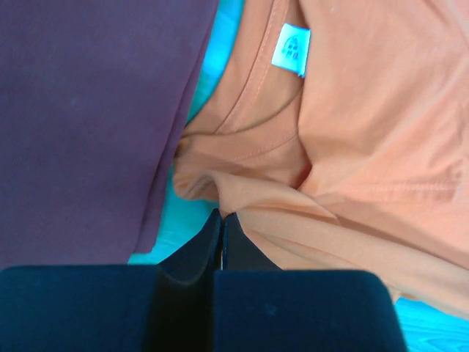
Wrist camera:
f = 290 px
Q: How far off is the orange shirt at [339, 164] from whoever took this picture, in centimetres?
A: Roughly 21.0 cm
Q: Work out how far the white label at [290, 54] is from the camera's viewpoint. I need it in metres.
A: Roughly 0.189 m
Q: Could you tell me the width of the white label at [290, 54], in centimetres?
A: Roughly 2.1 cm
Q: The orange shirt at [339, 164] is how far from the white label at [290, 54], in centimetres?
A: Roughly 8.5 cm
